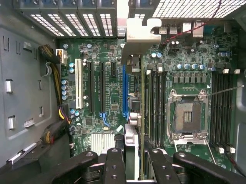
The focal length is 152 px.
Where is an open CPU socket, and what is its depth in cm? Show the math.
Location: (187, 117)
Opposite edges: (187, 94), (187, 142)
Apparent size = 142 - 94 = 48 px
Physical size ≈ 8.8 cm
Depth = focal length · physical size / apparent size = 152 · 8.8 / 48 = 27.9 cm
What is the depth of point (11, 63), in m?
0.157
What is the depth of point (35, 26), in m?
0.201
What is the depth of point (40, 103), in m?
0.217
